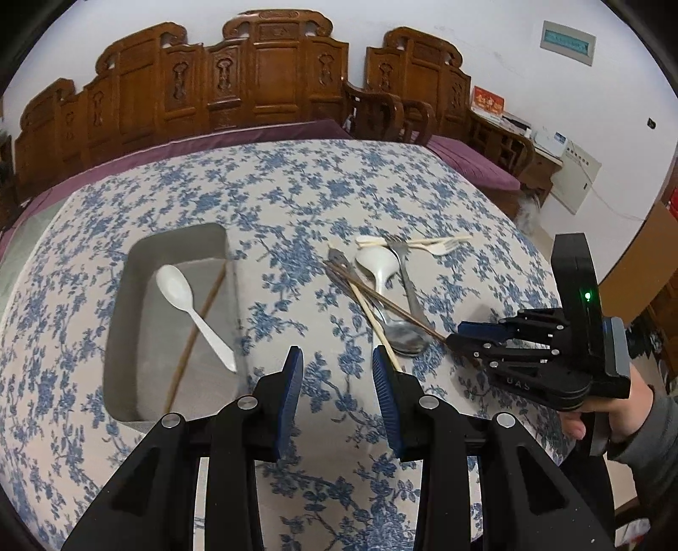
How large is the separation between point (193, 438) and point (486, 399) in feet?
0.854

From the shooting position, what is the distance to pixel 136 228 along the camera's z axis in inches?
12.74

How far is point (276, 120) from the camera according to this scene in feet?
3.359

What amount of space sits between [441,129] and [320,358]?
156.9cm

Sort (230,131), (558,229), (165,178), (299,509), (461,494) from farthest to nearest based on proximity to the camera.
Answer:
(558,229)
(230,131)
(165,178)
(299,509)
(461,494)

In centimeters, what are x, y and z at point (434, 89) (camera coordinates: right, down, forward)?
(54.7, -114.0, 109.8)

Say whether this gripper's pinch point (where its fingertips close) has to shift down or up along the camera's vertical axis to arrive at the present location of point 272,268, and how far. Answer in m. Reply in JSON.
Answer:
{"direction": "up", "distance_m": 0.058}

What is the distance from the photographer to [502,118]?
1235 mm

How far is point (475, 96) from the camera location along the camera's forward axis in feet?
3.779

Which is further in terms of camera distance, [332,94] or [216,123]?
[332,94]

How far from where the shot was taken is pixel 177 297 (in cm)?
24.1

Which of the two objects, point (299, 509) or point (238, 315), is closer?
point (299, 509)

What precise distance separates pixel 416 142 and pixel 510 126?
112.4 centimetres

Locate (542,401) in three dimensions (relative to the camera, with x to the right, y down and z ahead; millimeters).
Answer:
(144, 80, 129)

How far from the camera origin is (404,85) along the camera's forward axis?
3.492 feet

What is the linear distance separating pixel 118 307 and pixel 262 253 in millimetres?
185

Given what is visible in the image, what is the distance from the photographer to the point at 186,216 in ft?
1.151

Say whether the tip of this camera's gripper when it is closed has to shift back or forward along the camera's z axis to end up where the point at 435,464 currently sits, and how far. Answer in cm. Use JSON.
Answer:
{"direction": "back", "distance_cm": 7.9}

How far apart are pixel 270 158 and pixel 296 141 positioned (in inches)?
5.30

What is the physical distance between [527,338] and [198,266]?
369 millimetres

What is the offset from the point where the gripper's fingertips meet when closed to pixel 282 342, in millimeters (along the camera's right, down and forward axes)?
(-53, 17, 110)

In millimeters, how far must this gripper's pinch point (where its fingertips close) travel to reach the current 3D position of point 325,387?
102

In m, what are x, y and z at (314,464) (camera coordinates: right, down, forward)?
(-0.019, 0.140, 0.172)

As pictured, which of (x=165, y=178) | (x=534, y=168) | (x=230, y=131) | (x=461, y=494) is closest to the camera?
(x=461, y=494)

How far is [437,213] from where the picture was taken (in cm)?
42.9

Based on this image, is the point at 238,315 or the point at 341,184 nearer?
the point at 238,315

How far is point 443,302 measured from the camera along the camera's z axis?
297 mm
